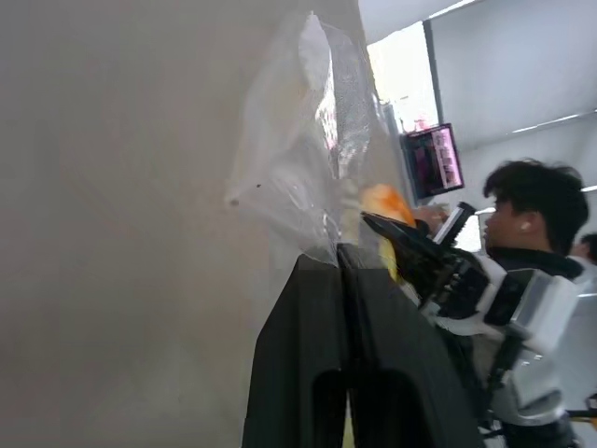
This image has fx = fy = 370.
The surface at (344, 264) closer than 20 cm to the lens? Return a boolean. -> true
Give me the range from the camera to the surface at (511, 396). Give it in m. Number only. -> 0.316
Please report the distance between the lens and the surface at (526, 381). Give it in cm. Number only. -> 30.5
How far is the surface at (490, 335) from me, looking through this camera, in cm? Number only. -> 26.6
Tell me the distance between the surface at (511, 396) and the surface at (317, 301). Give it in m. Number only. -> 0.331
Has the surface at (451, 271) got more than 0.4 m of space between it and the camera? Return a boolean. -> false
